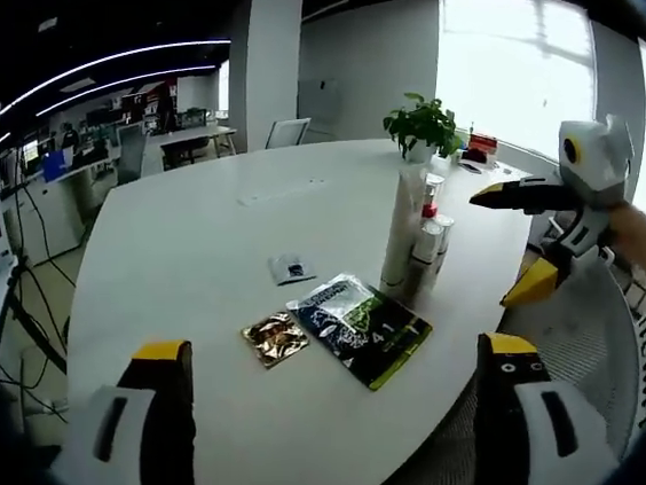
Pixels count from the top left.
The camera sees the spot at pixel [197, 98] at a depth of 482.6 cm.
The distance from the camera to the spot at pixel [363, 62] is 245.3 cm.
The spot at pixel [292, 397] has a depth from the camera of 20.7 cm.
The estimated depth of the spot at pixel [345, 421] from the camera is 18.6 cm.
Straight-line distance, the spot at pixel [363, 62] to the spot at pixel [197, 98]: 468.6 cm.
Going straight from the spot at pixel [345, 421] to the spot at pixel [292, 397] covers 5.8 cm.
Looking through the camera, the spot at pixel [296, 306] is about 31.3 cm away.
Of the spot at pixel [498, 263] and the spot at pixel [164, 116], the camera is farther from the spot at pixel [164, 116].
